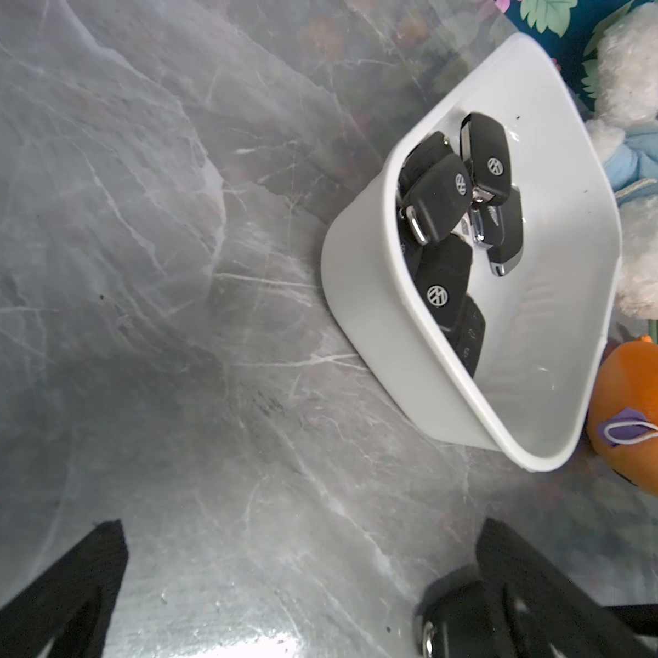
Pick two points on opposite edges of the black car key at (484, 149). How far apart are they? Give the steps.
Actual size: about 6.3 cm
Endpoints: (481, 114), (489, 203)
Apparent size = sqrt((489 - 481)^2 + (203 - 114)^2) = 89 px
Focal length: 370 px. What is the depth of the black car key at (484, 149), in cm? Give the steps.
Depth = focal length * actual size / apparent size = 370 * 6.3 / 89 = 26.2 cm
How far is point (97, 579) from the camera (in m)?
0.08
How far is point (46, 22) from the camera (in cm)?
14.7
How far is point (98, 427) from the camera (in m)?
0.13
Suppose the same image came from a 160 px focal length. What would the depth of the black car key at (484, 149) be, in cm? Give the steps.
Depth = focal length * actual size / apparent size = 160 * 6.3 / 89 = 11.3 cm
